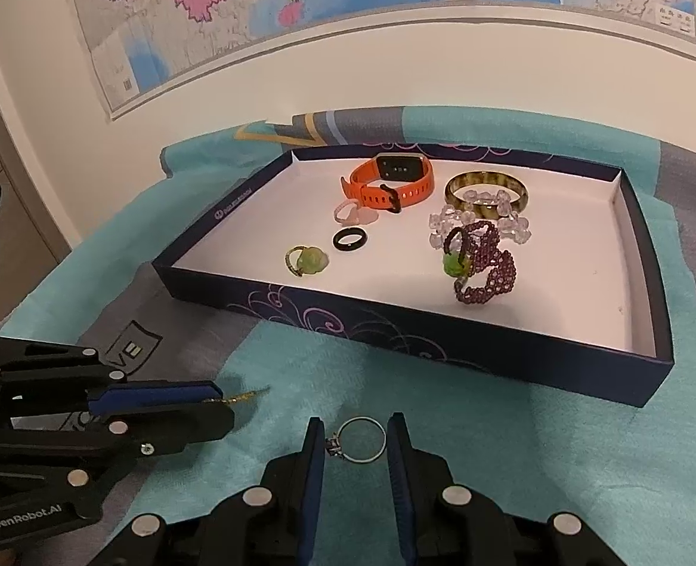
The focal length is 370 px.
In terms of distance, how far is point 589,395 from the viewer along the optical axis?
0.123 m

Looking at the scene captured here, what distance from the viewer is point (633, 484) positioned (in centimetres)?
9.0

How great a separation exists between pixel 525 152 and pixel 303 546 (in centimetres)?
28.2

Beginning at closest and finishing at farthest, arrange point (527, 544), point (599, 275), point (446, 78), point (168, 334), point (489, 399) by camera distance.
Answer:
point (527, 544)
point (489, 399)
point (599, 275)
point (168, 334)
point (446, 78)

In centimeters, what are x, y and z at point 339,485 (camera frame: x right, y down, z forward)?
(-0.3, 7.6, 12.3)

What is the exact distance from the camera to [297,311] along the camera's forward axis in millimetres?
182

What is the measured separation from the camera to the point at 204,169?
0.513 metres

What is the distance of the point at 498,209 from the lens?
0.714 ft

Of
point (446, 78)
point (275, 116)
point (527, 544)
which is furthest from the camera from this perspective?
point (275, 116)

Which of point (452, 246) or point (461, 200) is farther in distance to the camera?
point (461, 200)

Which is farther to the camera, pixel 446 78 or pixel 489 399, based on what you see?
pixel 446 78

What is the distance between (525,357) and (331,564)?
0.107m

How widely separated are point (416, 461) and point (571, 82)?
34.0 centimetres

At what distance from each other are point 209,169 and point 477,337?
48.8 cm

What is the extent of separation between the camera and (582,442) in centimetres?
11.1

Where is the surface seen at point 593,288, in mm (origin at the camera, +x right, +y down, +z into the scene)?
(133, -2, 168)

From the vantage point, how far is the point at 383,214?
0.862 feet

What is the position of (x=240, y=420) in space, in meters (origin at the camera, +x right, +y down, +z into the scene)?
(-0.050, 0.062, 0.156)

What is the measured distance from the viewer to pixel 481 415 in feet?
0.435

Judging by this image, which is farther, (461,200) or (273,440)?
(461,200)

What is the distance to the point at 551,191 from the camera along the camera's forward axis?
0.245 metres

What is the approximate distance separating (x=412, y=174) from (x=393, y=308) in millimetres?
177

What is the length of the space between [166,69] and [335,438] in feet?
1.941
